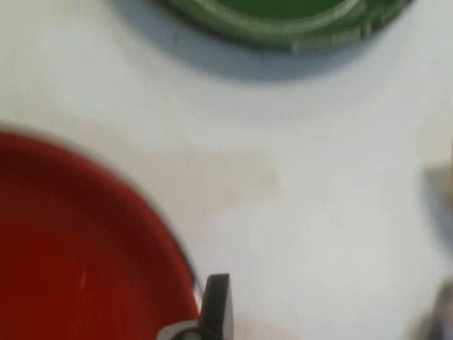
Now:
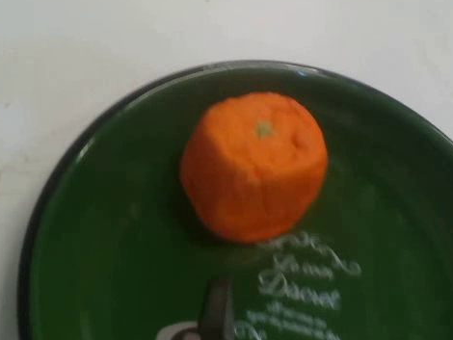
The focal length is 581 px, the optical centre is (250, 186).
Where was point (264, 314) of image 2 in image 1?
out of view
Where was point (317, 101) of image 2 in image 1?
out of view
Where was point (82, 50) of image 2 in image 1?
out of view
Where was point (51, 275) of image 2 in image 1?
out of view
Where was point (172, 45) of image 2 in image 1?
out of view
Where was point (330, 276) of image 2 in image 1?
out of view
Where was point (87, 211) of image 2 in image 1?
out of view
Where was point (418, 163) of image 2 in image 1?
out of view
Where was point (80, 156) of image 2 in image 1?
out of view
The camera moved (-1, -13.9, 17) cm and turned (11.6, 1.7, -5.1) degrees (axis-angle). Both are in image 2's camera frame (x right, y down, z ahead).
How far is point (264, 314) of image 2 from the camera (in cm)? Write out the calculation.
In image 1: out of view, so can't triangulate
Depth ≈ 25.8 cm
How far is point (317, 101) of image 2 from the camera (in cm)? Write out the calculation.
In image 1: out of view, so can't triangulate
Depth ≈ 30.7 cm
